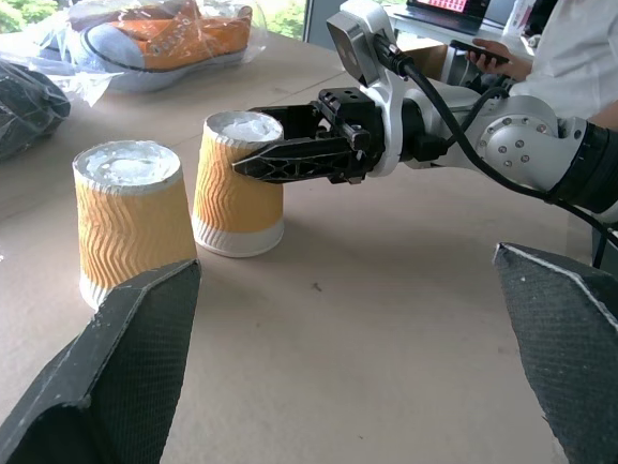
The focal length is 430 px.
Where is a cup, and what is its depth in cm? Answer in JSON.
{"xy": [134, 226], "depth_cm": 22.5}
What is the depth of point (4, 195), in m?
0.314
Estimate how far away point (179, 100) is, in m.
0.495
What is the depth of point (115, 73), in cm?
44.8
